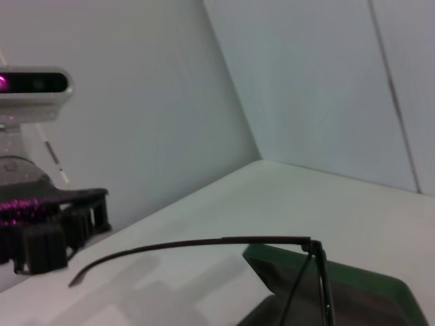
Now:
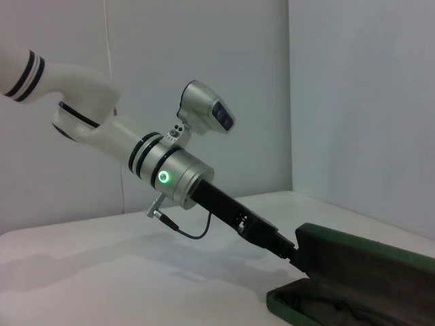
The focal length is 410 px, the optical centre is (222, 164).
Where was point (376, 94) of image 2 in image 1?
[316, 49]
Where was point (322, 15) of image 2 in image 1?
out of view
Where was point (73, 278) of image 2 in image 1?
out of view
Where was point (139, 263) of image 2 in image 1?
[117, 314]
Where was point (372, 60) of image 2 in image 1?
[300, 13]
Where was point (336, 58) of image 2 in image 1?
[265, 17]
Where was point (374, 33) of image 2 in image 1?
out of view
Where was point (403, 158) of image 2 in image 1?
[361, 111]
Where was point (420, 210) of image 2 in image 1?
[393, 162]
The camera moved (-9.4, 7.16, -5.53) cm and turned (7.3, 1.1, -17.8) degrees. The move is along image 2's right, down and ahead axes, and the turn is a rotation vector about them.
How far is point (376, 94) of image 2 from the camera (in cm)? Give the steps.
Match in image 1: (316, 49)
Lens distortion: small
With the camera's turn undone = (316, 49) rotated by (-7.3, -1.1, 17.8) degrees = (328, 135)
Parallax in x = 328 - 376 = -48 px
Pixels from centre = 328 - 222 = 106 px
Depth = (focal length * move right - pixels from centre * move ahead) / parallax = (410 * (-9.4) - 106 * (-5.53)) / (-48) = (-3854 - (-586.18)) / (-48) = -3267.82 / (-48) = 68.1 cm
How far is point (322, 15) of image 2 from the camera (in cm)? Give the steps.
Match in image 1: out of view, so can't triangulate
Estimated depth: about 77.5 cm
